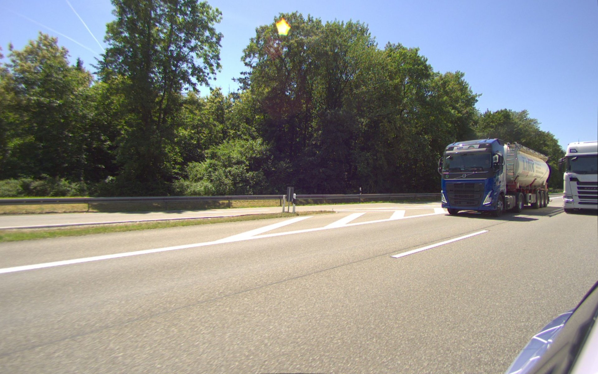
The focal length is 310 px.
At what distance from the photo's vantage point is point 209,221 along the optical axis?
39.5ft

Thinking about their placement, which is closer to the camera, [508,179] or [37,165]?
[508,179]

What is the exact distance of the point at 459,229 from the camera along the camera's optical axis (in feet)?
33.8

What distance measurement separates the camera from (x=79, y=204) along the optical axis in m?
19.6

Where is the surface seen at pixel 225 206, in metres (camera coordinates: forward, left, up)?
(20.73, 4.65, -1.49)

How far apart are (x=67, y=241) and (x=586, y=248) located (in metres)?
12.7

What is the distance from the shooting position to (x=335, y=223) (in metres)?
11.5

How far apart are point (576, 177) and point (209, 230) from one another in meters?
19.4

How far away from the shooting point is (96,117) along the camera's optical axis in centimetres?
3045

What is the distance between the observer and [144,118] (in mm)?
27917

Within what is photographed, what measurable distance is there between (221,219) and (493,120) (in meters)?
67.7

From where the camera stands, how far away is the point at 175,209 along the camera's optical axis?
723 inches

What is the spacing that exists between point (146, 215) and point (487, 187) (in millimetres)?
16392

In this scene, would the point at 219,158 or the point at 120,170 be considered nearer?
the point at 120,170

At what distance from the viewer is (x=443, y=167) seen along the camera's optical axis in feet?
54.1

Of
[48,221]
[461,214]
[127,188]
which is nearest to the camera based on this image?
[48,221]

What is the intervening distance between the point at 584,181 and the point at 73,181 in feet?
117

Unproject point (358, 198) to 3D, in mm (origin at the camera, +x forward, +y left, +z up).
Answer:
(32447, -6615, -1476)

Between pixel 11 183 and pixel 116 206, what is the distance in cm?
990

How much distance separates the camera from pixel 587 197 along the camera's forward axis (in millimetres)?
16483

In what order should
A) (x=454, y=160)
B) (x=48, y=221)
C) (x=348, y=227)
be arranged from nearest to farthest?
(x=348, y=227) < (x=48, y=221) < (x=454, y=160)

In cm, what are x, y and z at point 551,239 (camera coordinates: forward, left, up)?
(835, -693, -144)
